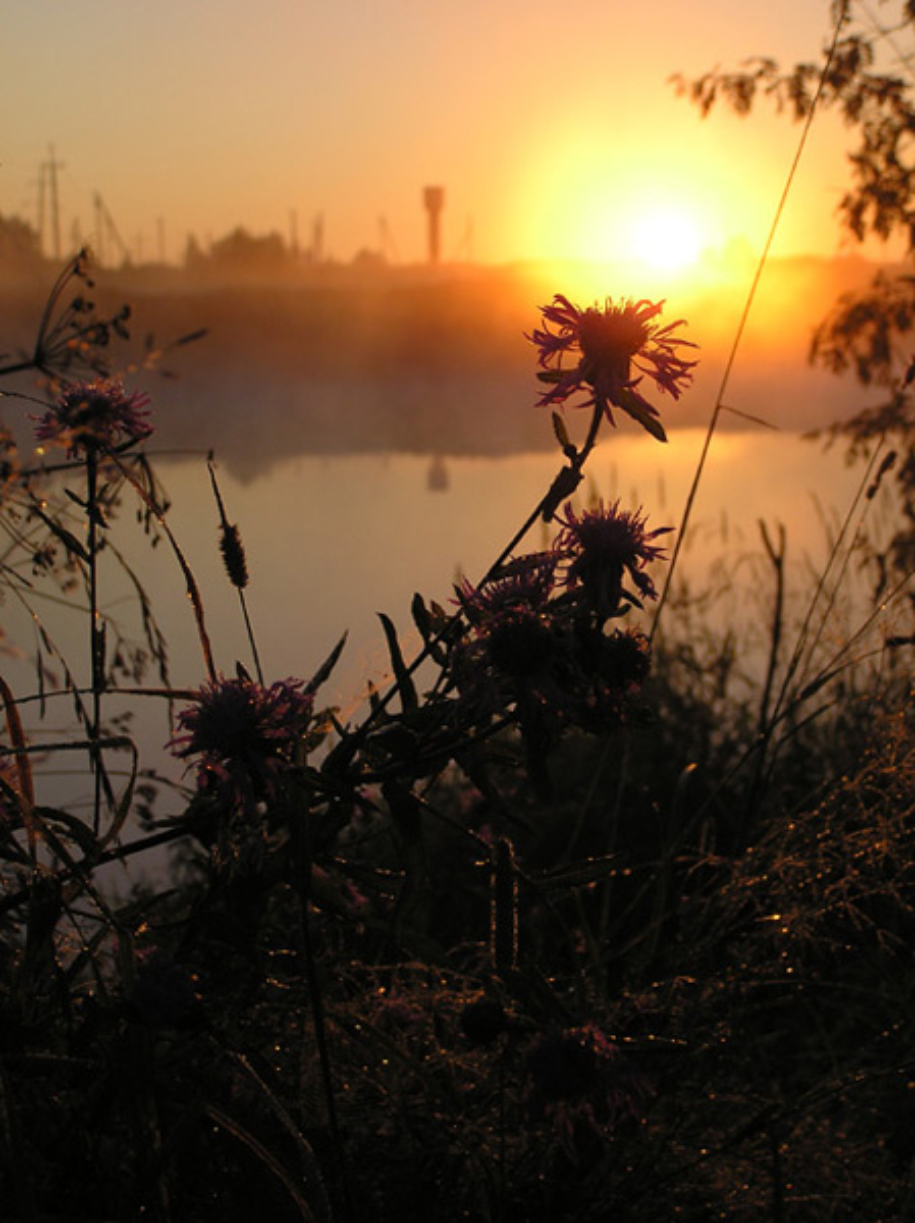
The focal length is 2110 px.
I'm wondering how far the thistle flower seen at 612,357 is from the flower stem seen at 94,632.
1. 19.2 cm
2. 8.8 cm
1. 19.2 cm
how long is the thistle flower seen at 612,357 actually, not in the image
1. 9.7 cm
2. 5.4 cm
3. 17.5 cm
2. 5.4 cm
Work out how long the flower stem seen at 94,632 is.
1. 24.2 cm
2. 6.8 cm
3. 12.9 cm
3. 12.9 cm
